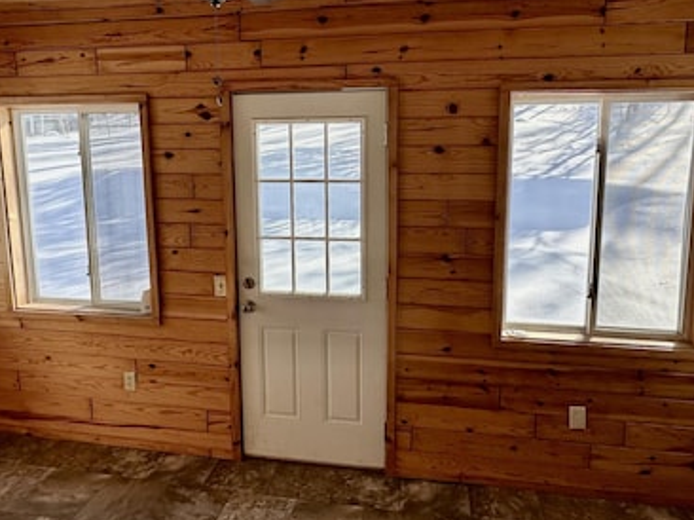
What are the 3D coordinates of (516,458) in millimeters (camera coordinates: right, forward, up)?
(845, 2790, -978)

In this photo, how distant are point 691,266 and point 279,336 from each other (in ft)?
6.66

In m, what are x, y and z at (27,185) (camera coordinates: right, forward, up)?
(-1.88, 3.02, 0.45)

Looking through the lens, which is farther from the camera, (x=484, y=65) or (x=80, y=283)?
(x=80, y=283)

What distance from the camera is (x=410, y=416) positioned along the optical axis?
2.84 metres

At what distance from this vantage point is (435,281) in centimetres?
268

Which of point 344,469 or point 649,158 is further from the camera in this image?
point 344,469

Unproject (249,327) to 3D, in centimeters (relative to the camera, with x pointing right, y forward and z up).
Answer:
(-54, 292, -35)

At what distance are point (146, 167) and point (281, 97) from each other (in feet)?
2.69

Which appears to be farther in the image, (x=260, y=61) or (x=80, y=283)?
(x=80, y=283)

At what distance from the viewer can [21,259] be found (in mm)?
3086

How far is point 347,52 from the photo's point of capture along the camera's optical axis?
2.52 meters

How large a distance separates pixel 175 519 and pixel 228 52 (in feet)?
7.48

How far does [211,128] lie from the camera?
270cm

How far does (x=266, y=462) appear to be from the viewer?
304 centimetres

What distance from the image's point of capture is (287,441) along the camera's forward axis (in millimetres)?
3018

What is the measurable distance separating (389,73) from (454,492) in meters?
2.11

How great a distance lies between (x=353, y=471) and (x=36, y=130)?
2.61m

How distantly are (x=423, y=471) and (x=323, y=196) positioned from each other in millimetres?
1523

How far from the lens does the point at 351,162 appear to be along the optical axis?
2.65 metres

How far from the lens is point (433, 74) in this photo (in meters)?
2.47
